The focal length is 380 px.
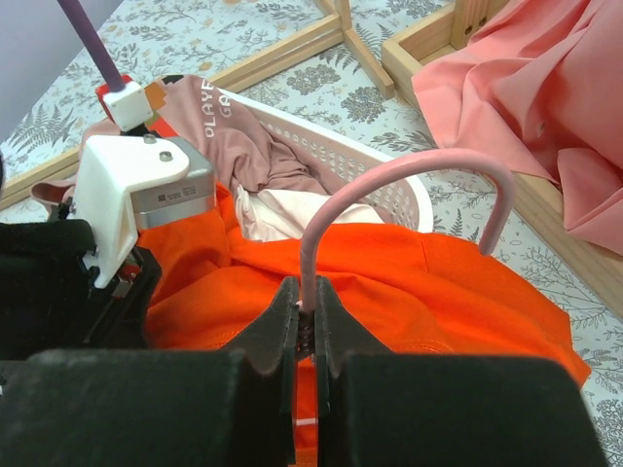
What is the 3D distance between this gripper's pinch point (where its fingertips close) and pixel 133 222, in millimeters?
81

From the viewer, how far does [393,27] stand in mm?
540

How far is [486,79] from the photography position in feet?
1.262

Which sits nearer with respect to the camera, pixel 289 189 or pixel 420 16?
pixel 289 189

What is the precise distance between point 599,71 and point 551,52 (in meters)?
0.046

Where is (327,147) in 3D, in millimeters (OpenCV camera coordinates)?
(16, -90, 380)

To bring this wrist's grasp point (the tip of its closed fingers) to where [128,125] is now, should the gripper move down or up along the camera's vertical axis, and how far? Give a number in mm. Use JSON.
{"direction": "up", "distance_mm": 72}

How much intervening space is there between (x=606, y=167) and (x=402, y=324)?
10.01 inches

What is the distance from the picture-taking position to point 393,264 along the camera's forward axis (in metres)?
0.273

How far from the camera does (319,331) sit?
0.296 feet

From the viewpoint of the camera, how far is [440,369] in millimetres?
33

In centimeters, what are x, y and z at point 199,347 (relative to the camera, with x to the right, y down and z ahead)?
(-7.5, 7.3, 25.3)

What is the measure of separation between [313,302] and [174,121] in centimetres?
35.0

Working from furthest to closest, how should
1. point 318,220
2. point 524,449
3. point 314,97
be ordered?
point 314,97 → point 318,220 → point 524,449

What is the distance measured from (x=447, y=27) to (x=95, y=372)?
1.798ft

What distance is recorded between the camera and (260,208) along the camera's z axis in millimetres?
402

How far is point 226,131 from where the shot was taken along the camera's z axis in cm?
40.9

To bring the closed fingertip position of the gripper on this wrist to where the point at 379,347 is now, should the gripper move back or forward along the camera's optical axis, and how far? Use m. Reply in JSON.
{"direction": "back", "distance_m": 0.070}

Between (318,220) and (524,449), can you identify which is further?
(318,220)

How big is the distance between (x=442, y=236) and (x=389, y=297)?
0.069 meters

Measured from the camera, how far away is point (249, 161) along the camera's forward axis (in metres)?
0.405

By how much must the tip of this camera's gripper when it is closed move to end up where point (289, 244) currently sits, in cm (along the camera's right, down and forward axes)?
(-1.6, -1.4, 14.9)

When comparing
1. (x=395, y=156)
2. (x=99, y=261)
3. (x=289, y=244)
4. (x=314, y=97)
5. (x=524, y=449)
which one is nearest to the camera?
(x=524, y=449)

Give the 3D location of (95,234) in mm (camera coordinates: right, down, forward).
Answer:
(-98, -1, 172)

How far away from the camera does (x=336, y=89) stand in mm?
511

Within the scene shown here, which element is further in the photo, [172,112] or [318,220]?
[172,112]

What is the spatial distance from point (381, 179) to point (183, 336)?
21.5 centimetres
